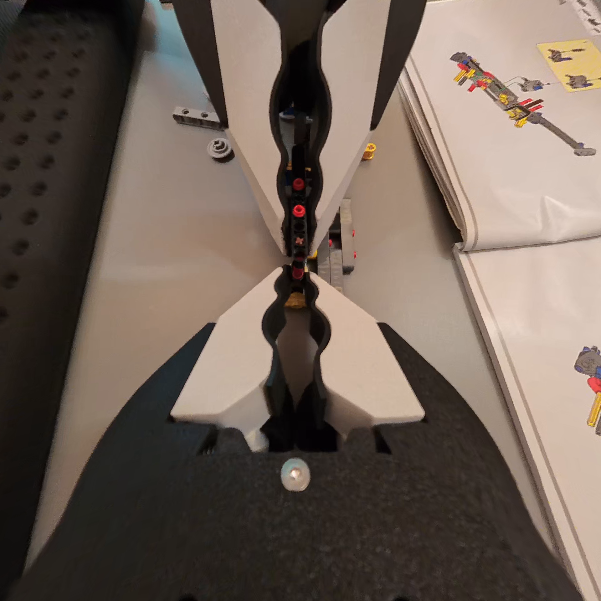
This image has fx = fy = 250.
> How far away from the viewer does the open instruction booklet at (520,169) sit? Tell me briefly.
I'd estimate 17.5 centimeters.
> What distance is the black perforated mat at (35,162) from the camera at? Tell me briefly.
Roughly 17.2 centimeters from the viewpoint.
> what is distance between the table at (169,260) and the open instruction booklet at (520,169)
Tell me briefly.
My estimate is 25.1 centimeters.
> Please give distance of the spot at (418,281) from the black perforated mat at (35,162). Tell me briefly.
Looks like 27.0 centimeters.
> Compare the depth of the table at (169,260) and the spot at (516,7); which is closer to the camera? Tell me briefly.
The table at (169,260), by the look of it.
